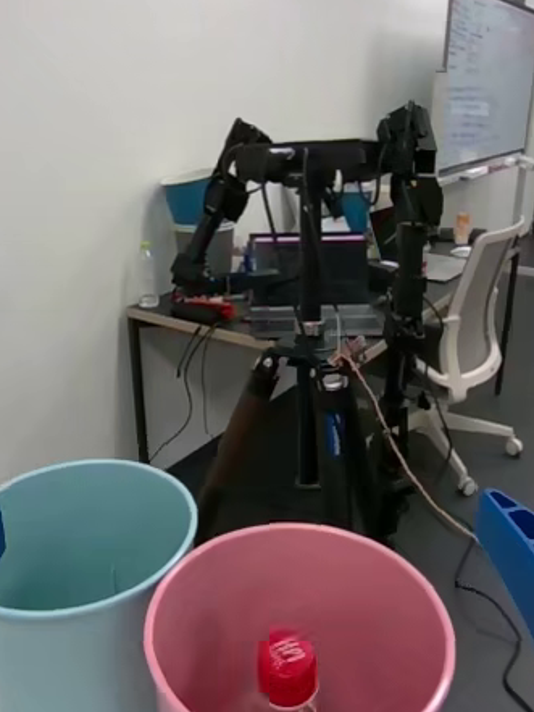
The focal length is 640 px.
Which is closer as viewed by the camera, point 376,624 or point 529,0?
point 376,624

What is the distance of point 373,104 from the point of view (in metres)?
3.062

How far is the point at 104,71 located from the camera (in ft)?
5.691

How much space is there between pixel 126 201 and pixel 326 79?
1.249 meters

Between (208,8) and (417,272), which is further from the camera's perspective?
(208,8)

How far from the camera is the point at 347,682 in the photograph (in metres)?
0.436

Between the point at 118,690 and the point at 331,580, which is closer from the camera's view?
the point at 118,690

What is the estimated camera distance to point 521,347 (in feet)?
11.686

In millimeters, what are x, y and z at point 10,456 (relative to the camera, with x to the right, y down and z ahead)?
(-720, 281, 1753)

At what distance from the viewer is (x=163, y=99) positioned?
194.3 centimetres

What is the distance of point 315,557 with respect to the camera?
422mm

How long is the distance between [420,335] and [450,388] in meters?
1.399

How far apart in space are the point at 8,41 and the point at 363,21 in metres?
1.875

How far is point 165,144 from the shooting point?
1991 millimetres

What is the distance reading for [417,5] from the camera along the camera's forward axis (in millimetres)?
3238

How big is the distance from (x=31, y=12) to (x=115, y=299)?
819mm

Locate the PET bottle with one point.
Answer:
(286, 686)

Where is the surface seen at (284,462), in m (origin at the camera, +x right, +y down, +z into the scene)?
(0.066, 0.405, 2.447)
